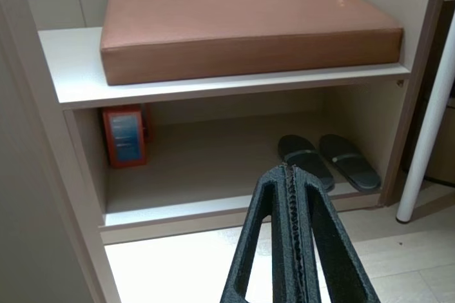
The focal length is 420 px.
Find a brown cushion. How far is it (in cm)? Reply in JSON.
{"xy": [238, 29], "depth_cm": 94.4}
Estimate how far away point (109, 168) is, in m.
1.308
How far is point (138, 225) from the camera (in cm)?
114.1
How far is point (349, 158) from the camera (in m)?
1.294
